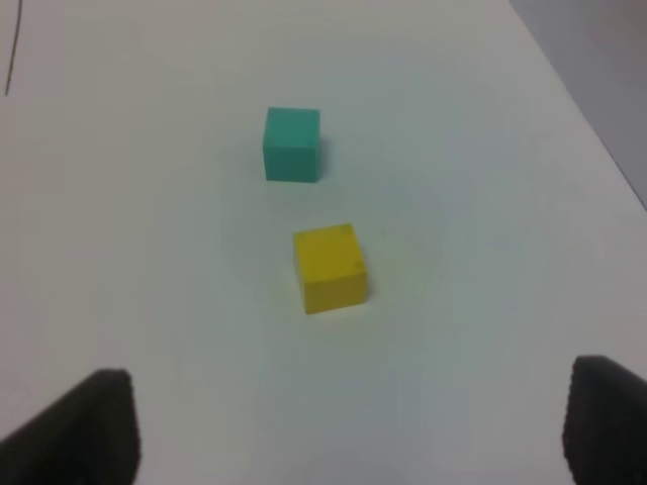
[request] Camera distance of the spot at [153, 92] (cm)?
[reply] 56.3 cm
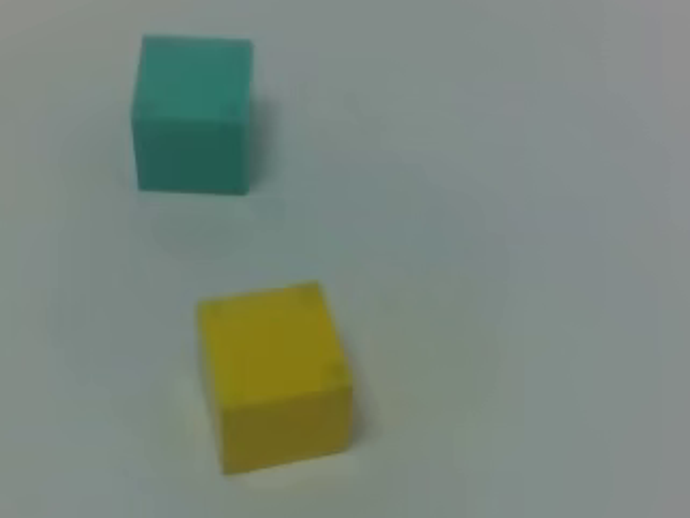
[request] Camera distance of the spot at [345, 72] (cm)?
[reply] 55.1 cm
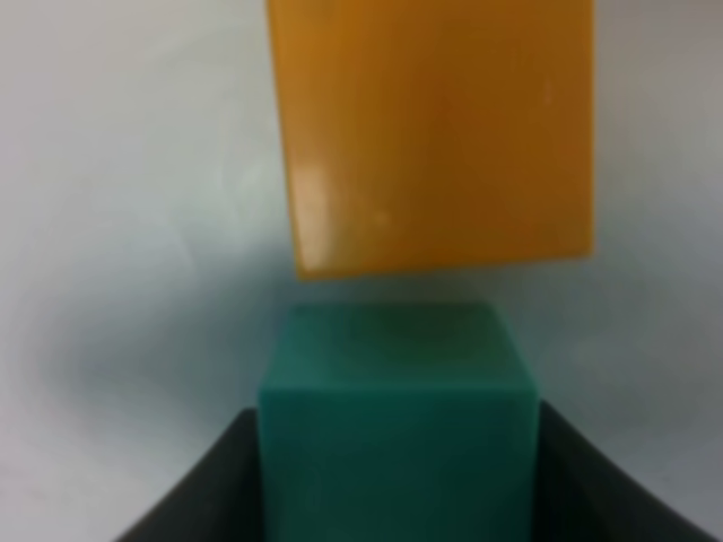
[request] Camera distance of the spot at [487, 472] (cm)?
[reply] 10.6 cm
